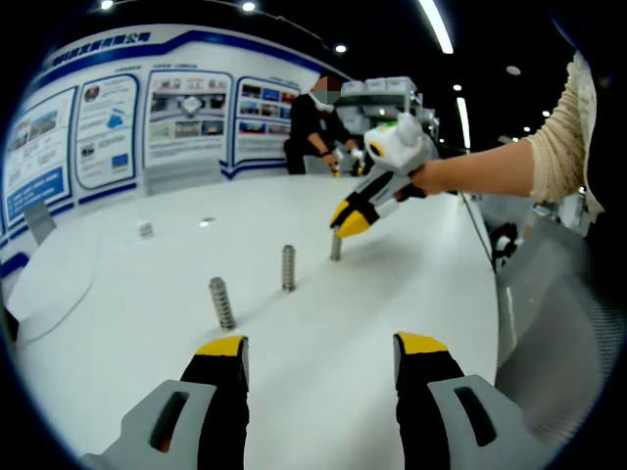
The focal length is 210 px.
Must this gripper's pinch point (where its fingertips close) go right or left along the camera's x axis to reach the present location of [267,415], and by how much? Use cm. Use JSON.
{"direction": "left", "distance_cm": 3.9}

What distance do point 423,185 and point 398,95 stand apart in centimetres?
237.6

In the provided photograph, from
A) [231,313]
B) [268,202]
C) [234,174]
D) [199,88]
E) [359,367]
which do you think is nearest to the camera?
[359,367]

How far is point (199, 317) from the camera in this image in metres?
0.19

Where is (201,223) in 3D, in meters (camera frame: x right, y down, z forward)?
(-0.275, -0.038, 0.441)

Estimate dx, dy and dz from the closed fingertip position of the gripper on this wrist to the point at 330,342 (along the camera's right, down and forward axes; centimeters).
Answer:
(1.0, 3.9, 6.6)

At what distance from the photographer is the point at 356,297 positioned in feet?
0.81

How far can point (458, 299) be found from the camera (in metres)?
0.24

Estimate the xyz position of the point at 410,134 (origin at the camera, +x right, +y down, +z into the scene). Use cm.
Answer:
(12.1, -13.5, 22.4)

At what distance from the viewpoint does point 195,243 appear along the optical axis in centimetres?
34.7

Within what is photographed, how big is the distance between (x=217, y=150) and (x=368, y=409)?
234.5cm

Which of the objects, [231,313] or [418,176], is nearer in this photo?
[231,313]

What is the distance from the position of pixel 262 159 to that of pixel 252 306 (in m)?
2.44

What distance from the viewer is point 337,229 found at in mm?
310

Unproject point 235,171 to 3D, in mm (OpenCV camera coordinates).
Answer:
(-924, -773, 2152)

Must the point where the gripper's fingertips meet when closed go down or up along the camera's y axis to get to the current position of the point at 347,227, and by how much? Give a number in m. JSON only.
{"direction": "up", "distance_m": 0.076}

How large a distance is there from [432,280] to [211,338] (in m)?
0.31

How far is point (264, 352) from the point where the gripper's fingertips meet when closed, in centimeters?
8.2

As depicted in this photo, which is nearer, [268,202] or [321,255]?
[321,255]

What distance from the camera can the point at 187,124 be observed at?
1.52 metres

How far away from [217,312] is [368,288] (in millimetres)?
187

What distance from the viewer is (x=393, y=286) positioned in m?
0.27

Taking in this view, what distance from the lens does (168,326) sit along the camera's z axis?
0.17 m

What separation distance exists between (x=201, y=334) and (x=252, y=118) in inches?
96.57

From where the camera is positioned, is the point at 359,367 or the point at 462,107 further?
the point at 462,107

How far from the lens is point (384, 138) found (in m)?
0.24

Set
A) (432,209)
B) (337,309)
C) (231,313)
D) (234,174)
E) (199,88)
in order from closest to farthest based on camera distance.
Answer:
(231,313)
(337,309)
(432,209)
(199,88)
(234,174)
